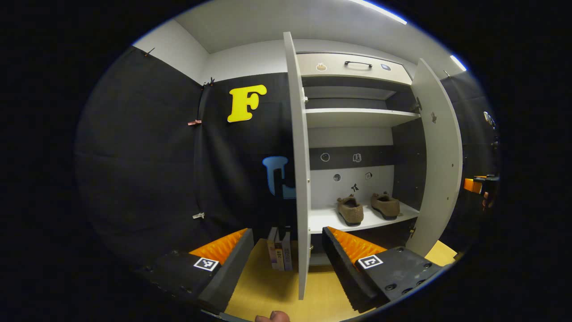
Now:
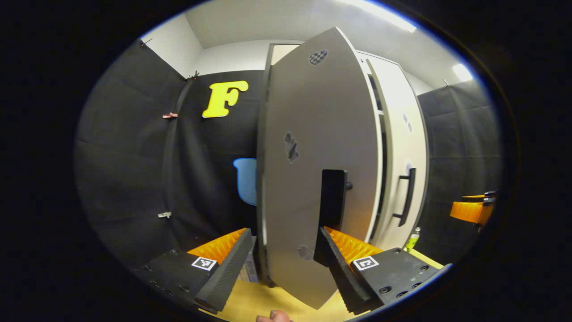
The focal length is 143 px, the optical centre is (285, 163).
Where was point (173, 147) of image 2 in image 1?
[202, 152]
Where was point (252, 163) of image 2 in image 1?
[281, 161]
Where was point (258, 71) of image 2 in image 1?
[273, 74]
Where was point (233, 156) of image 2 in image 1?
[261, 156]
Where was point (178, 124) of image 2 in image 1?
[203, 130]
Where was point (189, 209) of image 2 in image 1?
[222, 208]
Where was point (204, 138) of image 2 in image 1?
[231, 142]
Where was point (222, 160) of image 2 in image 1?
[251, 160]
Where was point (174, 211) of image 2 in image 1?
[207, 211]
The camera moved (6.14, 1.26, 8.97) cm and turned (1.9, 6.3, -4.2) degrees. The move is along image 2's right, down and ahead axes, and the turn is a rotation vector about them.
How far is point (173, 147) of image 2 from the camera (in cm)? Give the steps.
In image 1: (202, 152)
Lens distortion: too large to triangulate
Depth by eye ≈ 71.1 cm
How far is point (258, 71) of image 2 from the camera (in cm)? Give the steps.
In image 1: (273, 74)
Lens distortion: too large to triangulate
Depth by eye ≈ 85.7 cm
